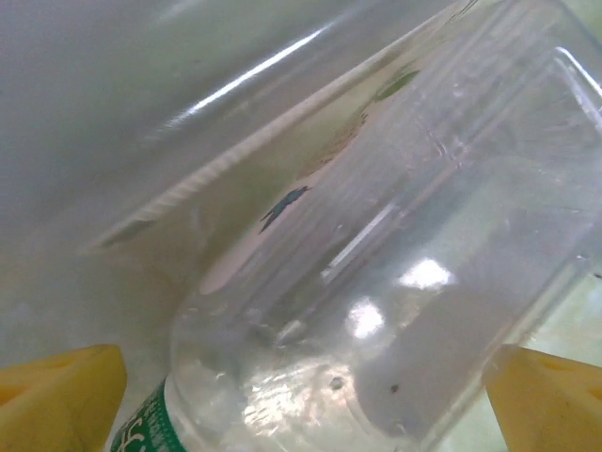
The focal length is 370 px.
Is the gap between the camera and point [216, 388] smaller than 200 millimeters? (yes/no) Yes.
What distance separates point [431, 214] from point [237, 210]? Around 65 millimeters.
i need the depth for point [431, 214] Around 126 millimeters.
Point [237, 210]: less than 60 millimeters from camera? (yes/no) No.
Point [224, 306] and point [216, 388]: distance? Around 25 millimeters.
